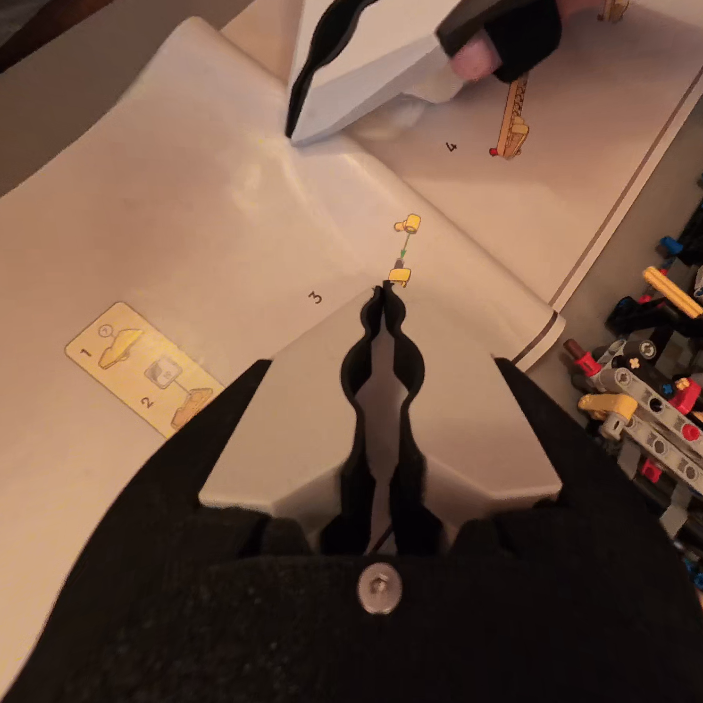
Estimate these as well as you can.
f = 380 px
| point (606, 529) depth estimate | 0.059 meters |
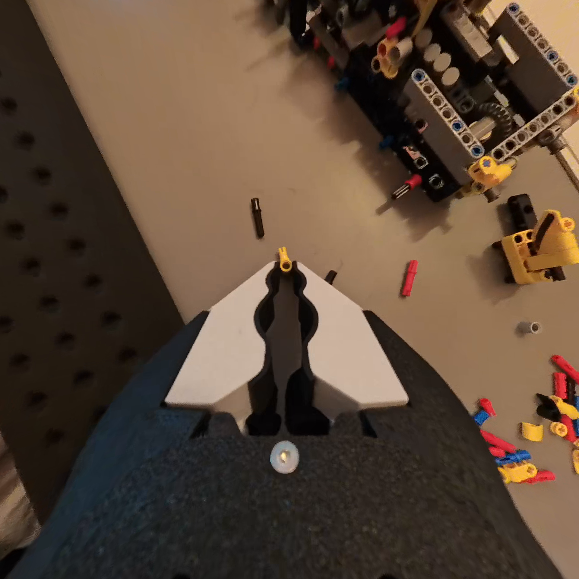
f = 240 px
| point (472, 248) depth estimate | 0.162 meters |
